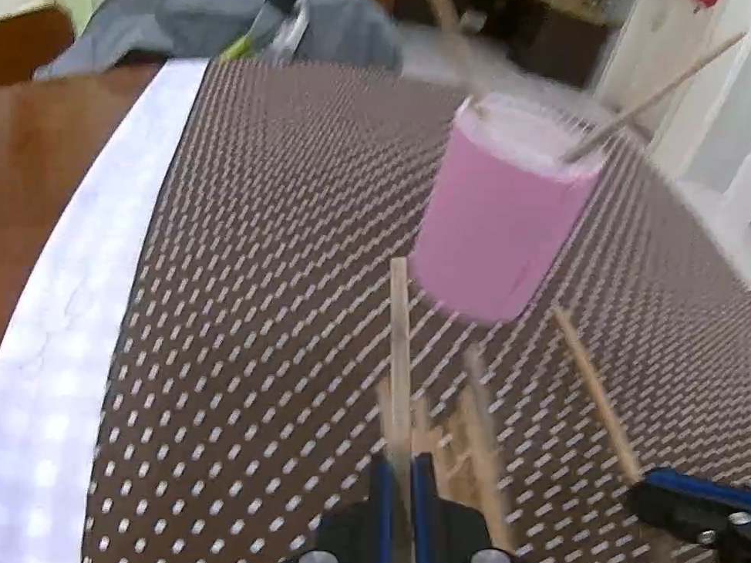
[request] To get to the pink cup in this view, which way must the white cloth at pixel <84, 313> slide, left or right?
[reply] right
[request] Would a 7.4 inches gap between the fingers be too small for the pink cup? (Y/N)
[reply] N
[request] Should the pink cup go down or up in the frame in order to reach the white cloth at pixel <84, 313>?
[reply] down
